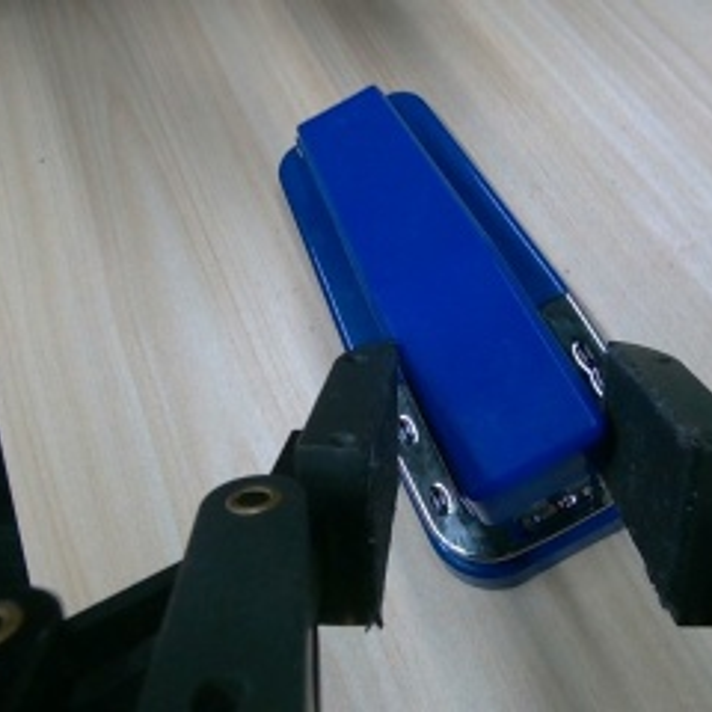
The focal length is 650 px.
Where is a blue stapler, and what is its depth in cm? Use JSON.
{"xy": [440, 283], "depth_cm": 10.3}
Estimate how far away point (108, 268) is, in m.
0.201
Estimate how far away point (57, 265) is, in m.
0.205
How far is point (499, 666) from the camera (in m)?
0.141
